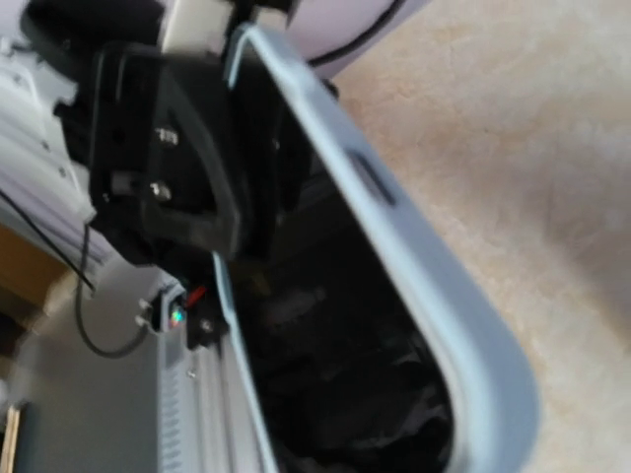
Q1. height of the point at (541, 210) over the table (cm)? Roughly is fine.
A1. 0cm

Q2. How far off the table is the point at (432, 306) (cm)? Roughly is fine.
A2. 23cm

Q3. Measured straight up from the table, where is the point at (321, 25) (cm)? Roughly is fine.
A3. 5cm

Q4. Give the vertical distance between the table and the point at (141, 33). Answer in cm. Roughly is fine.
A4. 24cm

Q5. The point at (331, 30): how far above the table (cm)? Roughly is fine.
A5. 4cm

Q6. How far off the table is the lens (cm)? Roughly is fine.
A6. 28cm

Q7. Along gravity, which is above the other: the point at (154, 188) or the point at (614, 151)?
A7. the point at (154, 188)

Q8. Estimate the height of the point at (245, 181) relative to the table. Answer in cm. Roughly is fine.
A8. 21cm

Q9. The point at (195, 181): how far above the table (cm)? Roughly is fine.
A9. 21cm

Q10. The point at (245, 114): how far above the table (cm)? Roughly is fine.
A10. 22cm

